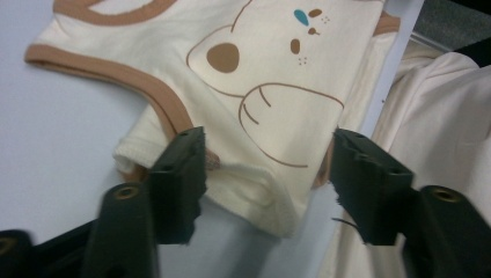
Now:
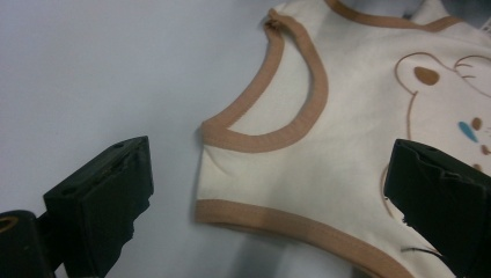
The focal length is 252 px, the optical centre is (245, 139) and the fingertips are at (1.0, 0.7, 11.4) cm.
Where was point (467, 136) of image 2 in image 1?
[299, 20]
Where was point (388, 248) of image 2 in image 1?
[167, 78]
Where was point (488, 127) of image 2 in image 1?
[325, 16]
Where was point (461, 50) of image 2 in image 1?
out of view
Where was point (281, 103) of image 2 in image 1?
out of view
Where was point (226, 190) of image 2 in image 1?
[60, 43]
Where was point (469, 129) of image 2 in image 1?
[305, 16]
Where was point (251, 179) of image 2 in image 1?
[87, 41]
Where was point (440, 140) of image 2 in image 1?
[267, 20]
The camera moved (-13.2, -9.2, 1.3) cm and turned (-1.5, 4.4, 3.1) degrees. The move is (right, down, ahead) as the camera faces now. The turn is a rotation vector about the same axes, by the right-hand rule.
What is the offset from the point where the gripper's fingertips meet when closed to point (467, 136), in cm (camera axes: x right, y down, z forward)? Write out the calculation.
Match in image 1: (299, 20)
Lens distortion: small
Corrected for the turn = (299, 20) rotated by (1.5, -4.4, -3.1) degrees = (273, 11)
Shift in x = 273 - 467 = -194 px
Pixels from centre = 273 - 245 = 28 px
Depth = (focal length · move right - pixels from centre · move ahead) / shift = (252 · (-13.2) - 28 · 1.3) / (-194) = (-3326.4 - 36.4) / (-194) = -3362.8 / (-194) = 17.3 cm
Right of the camera ≈ 15.4 cm
Down from the camera ≈ -0.2 cm
Offset = (right, down, depth) - fingertips = (15.4, -0.2, 17.3) - (1.0, 0.7, 11.4) = (14.4, -0.9, 5.9) cm
Would the fingertips close on that exact spot? no
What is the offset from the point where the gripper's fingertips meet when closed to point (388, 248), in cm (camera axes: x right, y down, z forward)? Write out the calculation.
Match in image 1: (167, 78)
Lens distortion: small
Corrected for the turn = (167, 78) rotated by (1.5, -4.4, -3.1) degrees = (141, 74)
Shift in x = 141 - 388 = -247 px
Pixels from centre = 141 - 245 = -104 px
Depth = (focal length · move right - pixels from centre · move ahead) / shift = (252 · (-13.2) - (-104) · 1.3) / (-247) = (-3326.4 - (-135.2)) / (-247) = -3191.2 / (-247) = 12.9 cm
Right of the camera = (x - centre x) · depth / focal length = (388 - 245) · 12.9 / 252 = 7.3 cm
Down from the camera = (y - centre y) · depth / focal length = (248 - 139) · 12.9 / 252 = 5.6 cm
Offset = (right, down, depth) - fingertips = (7.3, 5.6, 12.9) - (1.0, 0.7, 11.4) = (6.3, 4.9, 1.5) cm
Would the fingertips close on that exact spot? no
